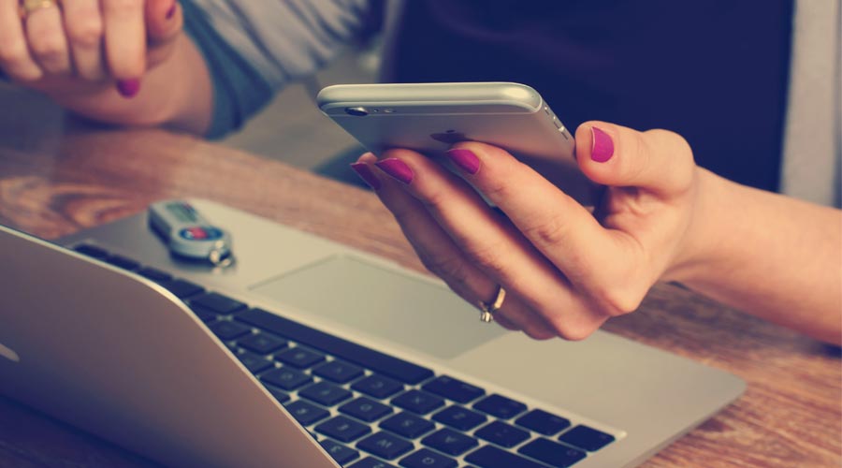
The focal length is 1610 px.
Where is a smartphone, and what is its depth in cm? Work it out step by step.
Position in the image: (458, 124)
Edge pixels: (318, 95), (574, 146)
Span in pixels = sqrt((574 - 318)^2 + (146 - 95)^2) = 261 px
Physical span: about 7.9 cm
Distance from the camera = focal length * physical span / span in pixels = 1610 * 7.9 / 261 = 48.7 cm
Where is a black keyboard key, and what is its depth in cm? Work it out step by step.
Position in the image: (337, 346)
Edge pixels: (239, 314), (427, 378)
Span in pixels = sqrt((427 - 239)^2 + (378 - 314)^2) = 199 px
Physical span: about 7.0 cm
Distance from the camera = focal length * physical span / span in pixels = 1610 * 7.0 / 199 = 56.6 cm
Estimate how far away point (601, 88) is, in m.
0.858
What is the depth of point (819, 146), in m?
0.761
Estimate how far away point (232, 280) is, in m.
0.633
